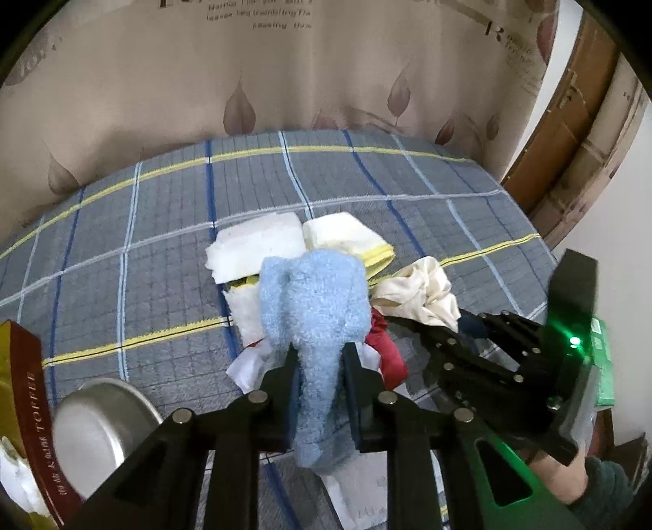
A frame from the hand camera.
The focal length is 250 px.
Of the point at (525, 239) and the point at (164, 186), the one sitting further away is the point at (525, 239).
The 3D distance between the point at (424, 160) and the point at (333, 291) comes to 37.6 centimeters.
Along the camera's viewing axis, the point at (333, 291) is 13.1 centimeters out.
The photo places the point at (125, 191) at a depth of 23.6 centimeters.
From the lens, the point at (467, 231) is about 30.2 centimeters away.
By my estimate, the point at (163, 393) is 15.0 centimeters from the camera.
